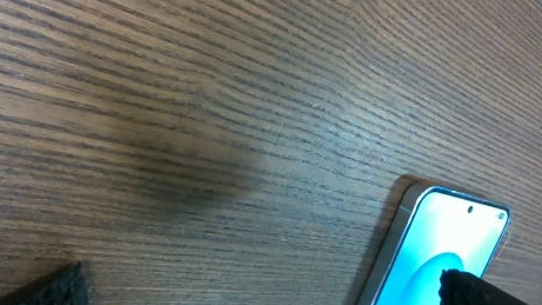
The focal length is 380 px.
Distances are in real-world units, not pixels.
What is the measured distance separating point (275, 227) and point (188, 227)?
0.029 meters

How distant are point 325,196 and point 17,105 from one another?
0.298ft

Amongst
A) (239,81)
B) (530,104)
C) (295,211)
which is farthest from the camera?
(530,104)

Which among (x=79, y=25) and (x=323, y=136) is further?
(x=323, y=136)

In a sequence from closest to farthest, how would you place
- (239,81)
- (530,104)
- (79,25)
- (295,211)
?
(79,25), (239,81), (295,211), (530,104)

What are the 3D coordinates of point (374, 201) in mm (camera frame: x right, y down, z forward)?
(39, 18, 142)

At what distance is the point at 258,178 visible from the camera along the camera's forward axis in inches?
4.51

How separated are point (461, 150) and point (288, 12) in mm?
100

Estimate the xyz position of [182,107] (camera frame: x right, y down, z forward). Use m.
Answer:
(-0.022, -0.011, 0.097)

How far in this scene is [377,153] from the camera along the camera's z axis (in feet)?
0.445

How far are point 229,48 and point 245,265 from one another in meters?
0.067

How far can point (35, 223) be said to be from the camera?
8.8cm

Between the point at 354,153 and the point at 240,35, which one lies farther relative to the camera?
the point at 354,153

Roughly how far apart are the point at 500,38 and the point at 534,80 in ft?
0.120

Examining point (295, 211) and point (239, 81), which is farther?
point (295, 211)

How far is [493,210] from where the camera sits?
0.168m

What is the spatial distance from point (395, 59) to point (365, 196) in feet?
0.160

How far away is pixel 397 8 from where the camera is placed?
121 millimetres

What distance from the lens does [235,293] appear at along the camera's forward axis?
0.405 feet

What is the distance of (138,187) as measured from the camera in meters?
0.098

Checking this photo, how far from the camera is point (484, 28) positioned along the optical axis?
144mm

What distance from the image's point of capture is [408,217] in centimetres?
14.5

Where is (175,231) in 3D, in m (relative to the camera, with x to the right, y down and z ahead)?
(-0.027, 0.022, 0.106)
